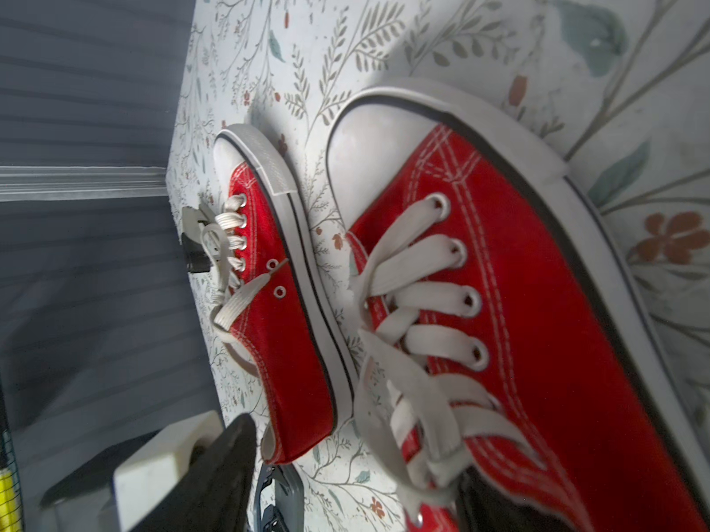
1. Of pixel <135, 214> and pixel <372, 159>, which one is farther from the camera?
pixel <135, 214>
2. please estimate depth for pixel <216, 213>
431 mm
3. Which of pixel <392, 291> or pixel <49, 302> is the shorter distance from the camera?
pixel <392, 291>
